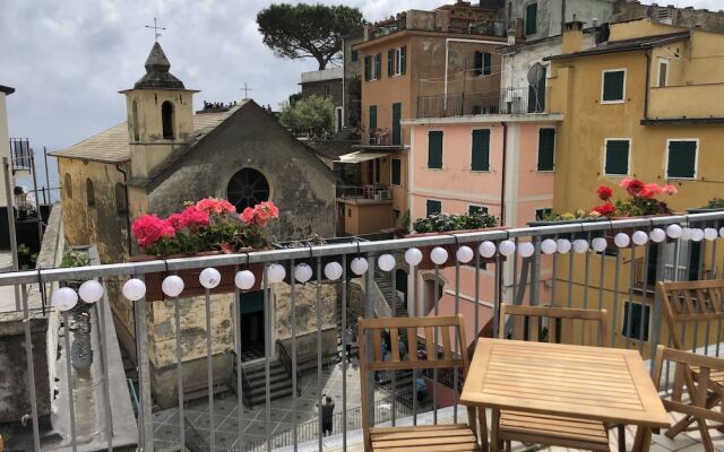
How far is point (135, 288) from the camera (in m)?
3.070
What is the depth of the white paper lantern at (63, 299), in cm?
291.0
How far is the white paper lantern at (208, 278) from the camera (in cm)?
327.0
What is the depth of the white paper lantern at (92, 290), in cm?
298.8
